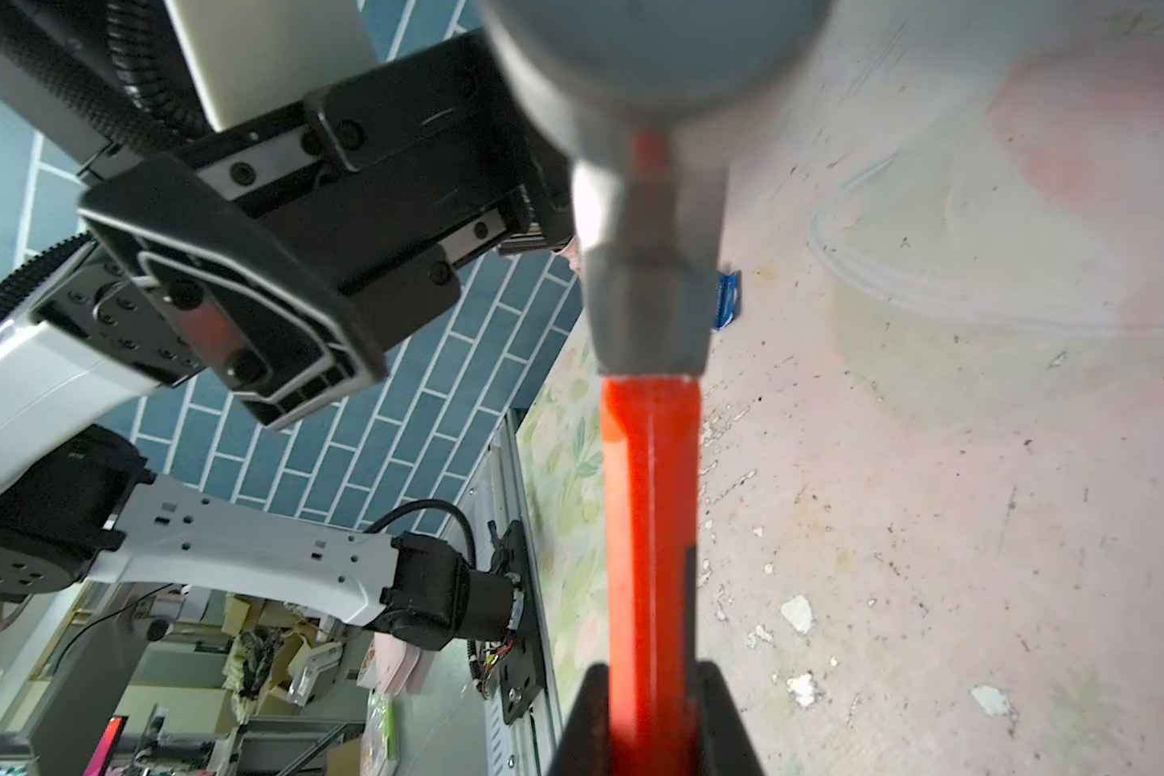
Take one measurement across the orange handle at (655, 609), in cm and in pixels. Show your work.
True span ≈ 1.1 cm
Edge pixels: (609, 609), (692, 609)
Span in pixels = 692 − 609 = 83 px
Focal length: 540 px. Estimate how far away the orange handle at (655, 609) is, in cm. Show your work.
Depth = focal length × true span / span in pixels = 540 × 1.1 / 83 = 7.2 cm
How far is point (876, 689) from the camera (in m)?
0.257
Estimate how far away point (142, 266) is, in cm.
11.9
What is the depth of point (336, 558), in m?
0.450
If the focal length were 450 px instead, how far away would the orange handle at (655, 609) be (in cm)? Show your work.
Depth = focal length × true span / span in pixels = 450 × 1.1 / 83 = 6.0 cm
